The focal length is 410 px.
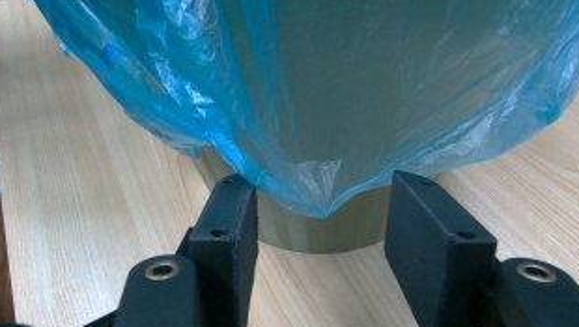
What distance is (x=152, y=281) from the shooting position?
66 mm

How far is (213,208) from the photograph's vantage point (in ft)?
0.283

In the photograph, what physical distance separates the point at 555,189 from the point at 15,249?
349 mm

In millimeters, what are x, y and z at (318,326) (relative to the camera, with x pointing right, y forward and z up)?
(15, 212, -87)

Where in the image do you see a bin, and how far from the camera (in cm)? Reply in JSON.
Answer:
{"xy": [327, 230], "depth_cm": 21.6}

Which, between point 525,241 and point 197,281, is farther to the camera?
point 525,241

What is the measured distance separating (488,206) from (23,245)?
29.9 centimetres

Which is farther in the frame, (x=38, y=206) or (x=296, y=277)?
(x=38, y=206)

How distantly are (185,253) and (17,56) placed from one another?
1.377ft

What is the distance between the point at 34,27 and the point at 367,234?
41.8cm

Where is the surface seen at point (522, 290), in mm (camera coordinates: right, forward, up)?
(37, 64, -20)

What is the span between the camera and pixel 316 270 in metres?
0.233

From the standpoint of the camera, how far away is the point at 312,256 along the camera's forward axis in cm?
23.8

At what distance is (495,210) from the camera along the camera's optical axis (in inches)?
9.87

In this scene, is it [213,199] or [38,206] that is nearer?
[213,199]

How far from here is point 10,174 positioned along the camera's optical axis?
0.299m

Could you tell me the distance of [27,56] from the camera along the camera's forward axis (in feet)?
1.302

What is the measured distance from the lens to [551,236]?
23.6cm
